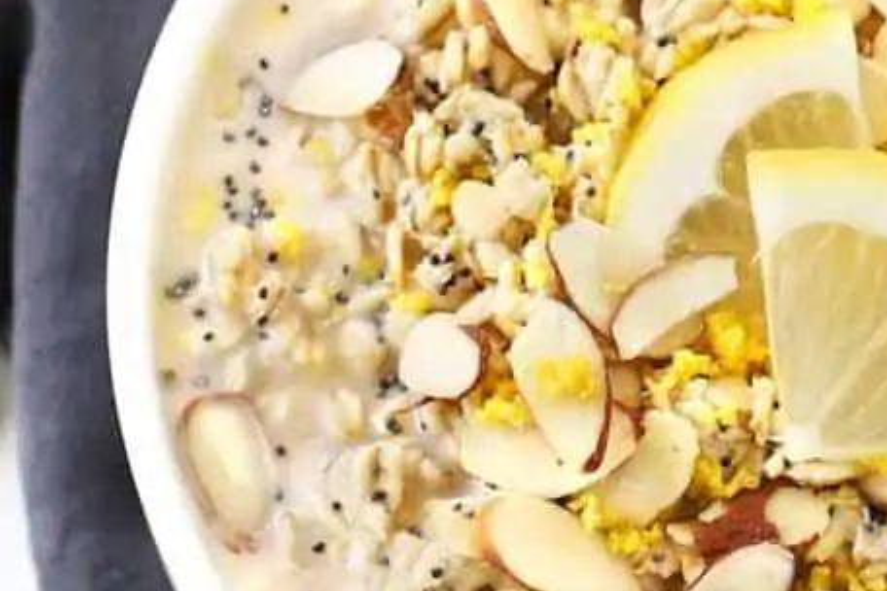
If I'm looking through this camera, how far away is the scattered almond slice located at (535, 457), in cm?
Roughly 45.3 cm from the viewpoint.
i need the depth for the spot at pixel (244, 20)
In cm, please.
Estimated at 47.2 cm.
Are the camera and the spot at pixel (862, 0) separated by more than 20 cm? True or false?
true
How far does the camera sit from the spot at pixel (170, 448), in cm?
That's 45.8 cm.
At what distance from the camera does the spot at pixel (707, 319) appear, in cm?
Somewhere near 45.6 cm.
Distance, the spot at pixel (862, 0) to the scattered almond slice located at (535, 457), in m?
Roughly 0.063 m in a straight line.
